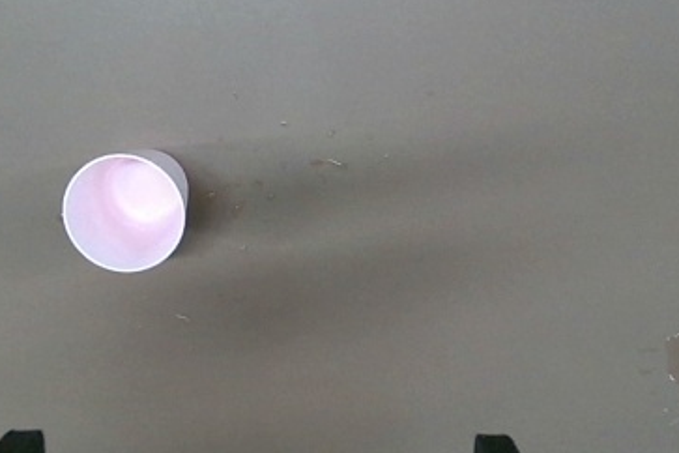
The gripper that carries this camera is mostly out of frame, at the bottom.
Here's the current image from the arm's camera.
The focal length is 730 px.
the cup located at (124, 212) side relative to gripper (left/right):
left
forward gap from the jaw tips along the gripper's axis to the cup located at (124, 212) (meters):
0.365
